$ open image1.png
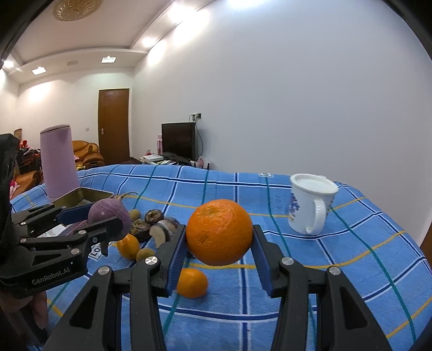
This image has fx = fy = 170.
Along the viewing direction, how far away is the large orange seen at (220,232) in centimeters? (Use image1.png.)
9.4 cm
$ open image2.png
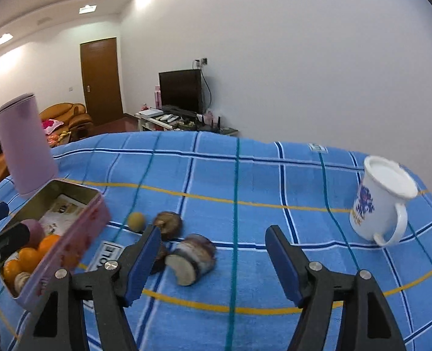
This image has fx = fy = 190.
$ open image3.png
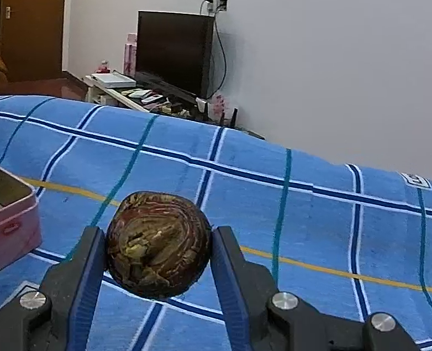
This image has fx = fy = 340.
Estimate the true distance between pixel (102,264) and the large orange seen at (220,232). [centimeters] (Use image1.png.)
21.1 cm
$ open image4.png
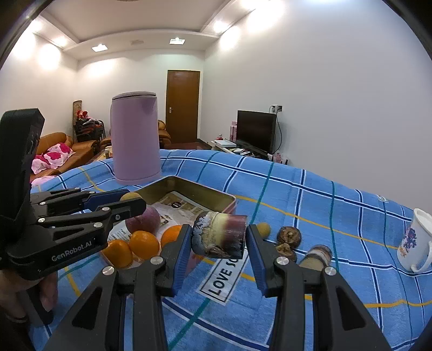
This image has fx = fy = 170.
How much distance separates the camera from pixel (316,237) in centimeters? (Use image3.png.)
30.1 cm
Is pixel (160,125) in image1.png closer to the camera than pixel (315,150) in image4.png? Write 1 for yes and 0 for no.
0
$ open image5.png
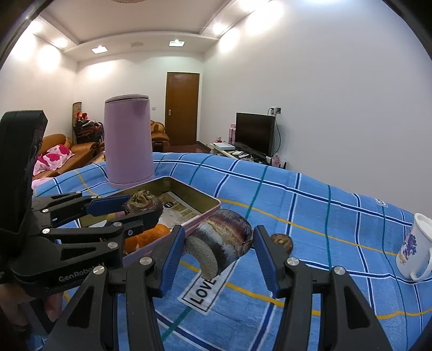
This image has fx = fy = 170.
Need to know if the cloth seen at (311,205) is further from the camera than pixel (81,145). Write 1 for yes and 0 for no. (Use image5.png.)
0
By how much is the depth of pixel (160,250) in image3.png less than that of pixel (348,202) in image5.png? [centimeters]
15.5 cm
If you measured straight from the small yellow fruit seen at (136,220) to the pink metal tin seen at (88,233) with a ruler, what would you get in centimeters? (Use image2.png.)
7.0 cm
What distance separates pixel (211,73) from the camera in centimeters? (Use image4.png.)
315.9 cm
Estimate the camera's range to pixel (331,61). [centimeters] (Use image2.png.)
79.7 cm
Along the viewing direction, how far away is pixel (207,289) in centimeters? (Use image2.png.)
16.0 cm
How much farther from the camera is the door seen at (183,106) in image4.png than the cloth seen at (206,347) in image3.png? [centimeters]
372.4 cm
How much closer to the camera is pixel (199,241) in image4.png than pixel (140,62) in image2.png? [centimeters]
240.3 cm
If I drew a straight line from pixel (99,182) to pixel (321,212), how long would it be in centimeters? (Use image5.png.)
55.0 cm
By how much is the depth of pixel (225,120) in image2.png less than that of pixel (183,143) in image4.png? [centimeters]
265.4 cm
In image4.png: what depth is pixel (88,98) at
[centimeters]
277.2 cm
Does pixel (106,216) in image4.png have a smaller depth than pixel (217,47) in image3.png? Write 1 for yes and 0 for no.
1
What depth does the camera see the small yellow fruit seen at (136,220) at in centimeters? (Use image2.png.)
22.2 cm
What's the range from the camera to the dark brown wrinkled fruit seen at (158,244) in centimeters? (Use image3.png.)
11.0 cm
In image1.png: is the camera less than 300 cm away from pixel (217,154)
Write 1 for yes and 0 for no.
1
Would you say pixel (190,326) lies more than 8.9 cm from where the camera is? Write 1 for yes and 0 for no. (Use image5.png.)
1
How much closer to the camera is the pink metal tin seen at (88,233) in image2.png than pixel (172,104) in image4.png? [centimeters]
358.3 cm
